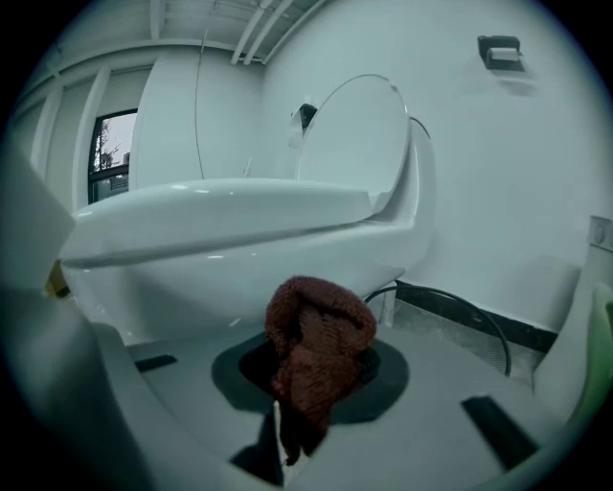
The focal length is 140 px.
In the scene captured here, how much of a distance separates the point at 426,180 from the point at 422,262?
0.423m

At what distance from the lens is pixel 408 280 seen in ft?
1.844

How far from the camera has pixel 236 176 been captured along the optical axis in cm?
154.7

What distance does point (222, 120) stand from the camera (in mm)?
1256

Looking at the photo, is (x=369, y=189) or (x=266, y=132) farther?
(x=266, y=132)

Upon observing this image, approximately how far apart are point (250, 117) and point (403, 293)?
2.386 m

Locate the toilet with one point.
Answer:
(230, 240)

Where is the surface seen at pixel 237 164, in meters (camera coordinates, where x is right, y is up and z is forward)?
(-0.915, 0.966, 1.511)

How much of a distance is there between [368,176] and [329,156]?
147mm

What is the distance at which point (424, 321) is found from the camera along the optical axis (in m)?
0.438

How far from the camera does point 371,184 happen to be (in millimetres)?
257

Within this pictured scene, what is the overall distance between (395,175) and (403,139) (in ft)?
0.237

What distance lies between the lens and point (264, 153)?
1.453 metres

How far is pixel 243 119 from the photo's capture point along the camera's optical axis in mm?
1396

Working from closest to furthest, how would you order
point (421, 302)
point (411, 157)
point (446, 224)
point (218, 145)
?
1. point (411, 157)
2. point (446, 224)
3. point (421, 302)
4. point (218, 145)

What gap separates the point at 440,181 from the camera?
0.414 m

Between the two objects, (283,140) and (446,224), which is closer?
(446,224)

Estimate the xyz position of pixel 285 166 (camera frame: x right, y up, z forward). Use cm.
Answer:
(-23.2, 68.1, 116.9)
